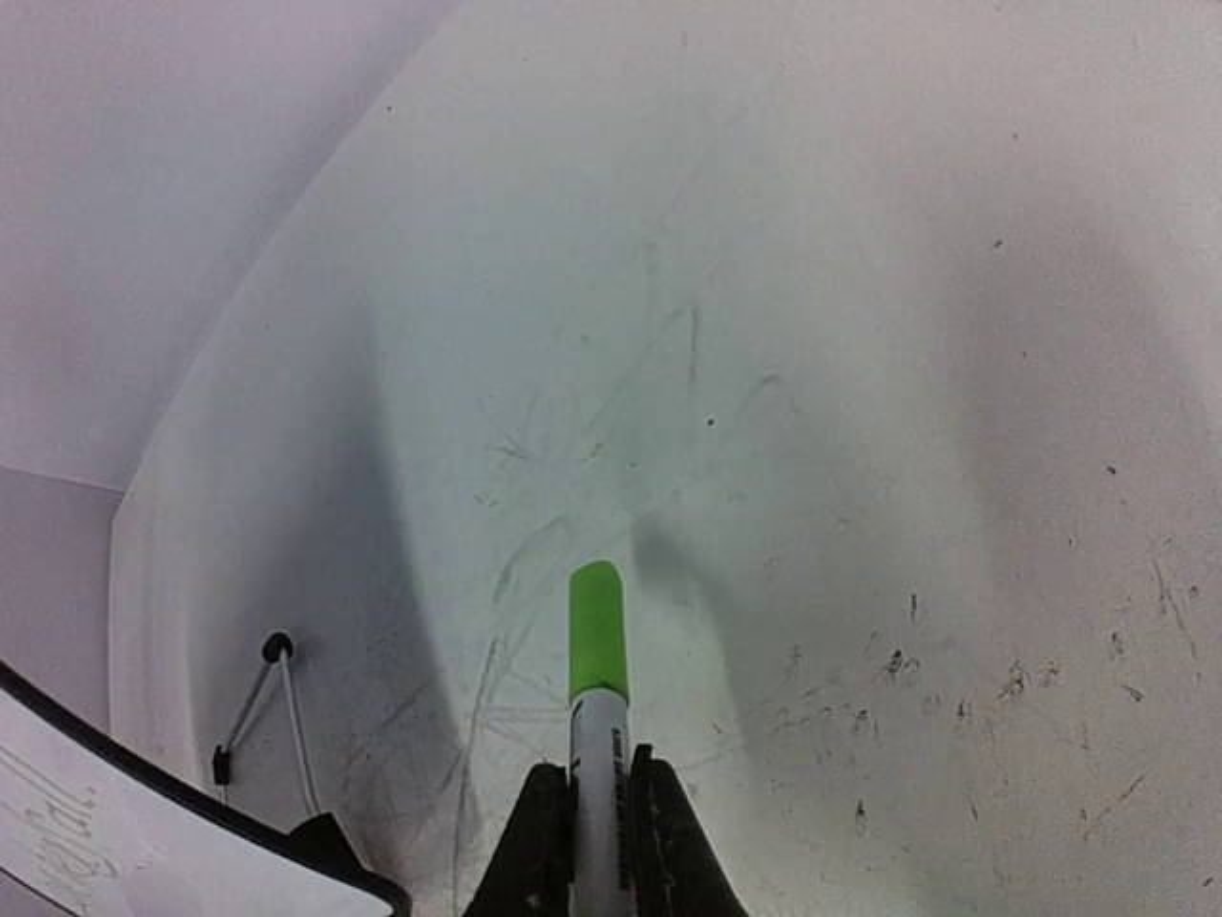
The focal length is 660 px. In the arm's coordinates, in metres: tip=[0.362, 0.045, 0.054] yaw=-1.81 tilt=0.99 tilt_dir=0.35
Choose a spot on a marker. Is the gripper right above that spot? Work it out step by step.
Marker: at (600, 749)
Spot straight below the gripper: (611, 792)
Gap right in the image ≈ -0.002 m
Gap up in the image ≈ 0.007 m
Image right, in the arm's axes = (cos(yaw), sin(yaw)) = (cos(-1.81), sin(-1.81)) = (-0.237, -0.972)
Image up, in the arm's axes = (-sin(yaw), cos(yaw)) = (0.972, -0.237)
Move = gap right × image right + gap up × image up = -0.002 × (-0.237, -0.972) + 0.007 × (0.972, -0.237) = (0.007, 0.000) m
Goal = tip + move = (0.362, 0.045) + (0.007, 0.000) = (0.369, 0.045) m
Length of the move = √(0.007² + 0.000²) = 0.007 m
Lined up (within 0.02 m)? 0.007 < 0.02, so yes
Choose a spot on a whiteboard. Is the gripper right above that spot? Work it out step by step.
Whiteboard: at (111, 839)
Spot straight below the gripper: (611, 792)
Gap right in the image ≈ -0.190 m
Gap up in the image ≈ -0.057 m
Image right, in the arm's axes = (cos(yaw), sin(yaw)) = (cos(-1.81), sin(-1.81)) = (-0.237, -0.972)
Image up, in the arm's axes = (-sin(yaw), cos(yaw)) = (0.972, -0.237)
Move = gap right × image right + gap up × image up = -0.190 × (-0.237, -0.972) + (-0.057) × (0.972, -0.237) = (-0.010, 0.198) m
Goal = tip + move = (0.362, 0.045) + (-0.010, 0.198) = (0.352, 0.243) m
Length of the move = √((-0.010)² + 0.198²) = 0.198 m
Lined up (within 0.02 m)? 0.198 ≥ 0.02, so no
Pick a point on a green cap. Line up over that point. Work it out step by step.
Green cap: at (596, 587)
Spot straight below the gripper: (611, 792)
Gap right in the image ≈ -0.025 m
Gap up in the image ≈ 0.037 m
Image right, in the arm's axes = (cos(yaw), sin(yaw)) = (cos(-1.81), sin(-1.81)) = (-0.237, -0.972)
Image up, in the arm's axes = (-sin(yaw), cos(yaw)) = (0.972, -0.237)
Move = gap right × image right + gap up × image up = -0.025 × (-0.237, -0.972) + 0.037 × (0.972, -0.237) = (0.042, 0.016) m
Goal = tip + move = (0.362, 0.045) + (0.042, 0.016) = (0.404, 0.061) m
Length of the move = √(0.042² + 0.016²) = 0.045 m
Lined up before moving (within 0.02 m)? 0.045 ≥ 0.02, so no
